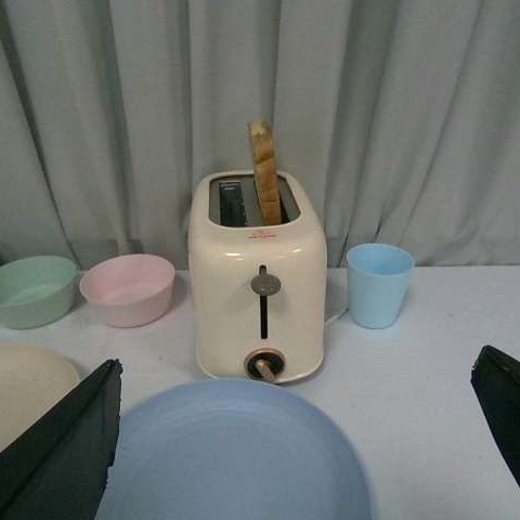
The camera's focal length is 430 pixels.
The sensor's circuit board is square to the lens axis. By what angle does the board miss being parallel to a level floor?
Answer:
Approximately 60 degrees.
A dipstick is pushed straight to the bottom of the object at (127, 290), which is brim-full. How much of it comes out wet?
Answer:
Approximately 42 millimetres.
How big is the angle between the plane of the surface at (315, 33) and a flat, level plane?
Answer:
Approximately 89 degrees.
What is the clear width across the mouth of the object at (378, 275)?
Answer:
Approximately 67 millimetres.
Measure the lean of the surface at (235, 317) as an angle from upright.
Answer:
Approximately 4 degrees.
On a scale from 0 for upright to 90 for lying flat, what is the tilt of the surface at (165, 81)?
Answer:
Approximately 4 degrees.
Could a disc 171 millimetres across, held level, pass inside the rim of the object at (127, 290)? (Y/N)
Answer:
N.
